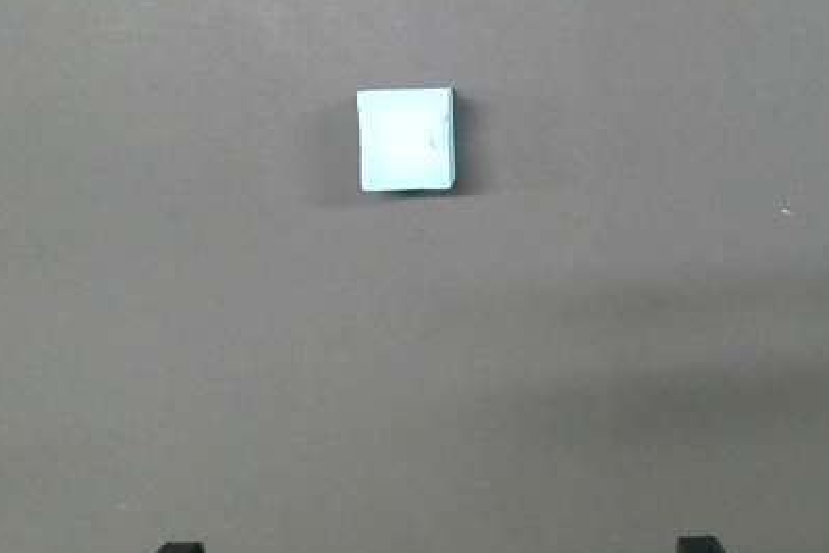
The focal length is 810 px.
The estimated width of the light blue block at <404, 121> is 0.060 metres.
The range from the camera to the light blue block at <404, 121> is 0.517 metres.
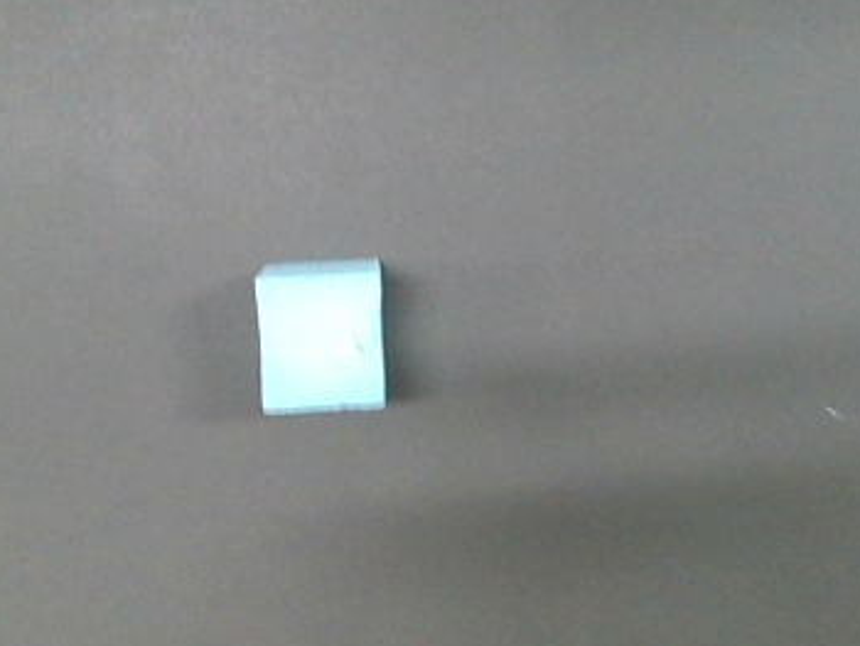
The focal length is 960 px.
The range from the camera to the light blue block at <323, 337> is 0.443 metres.
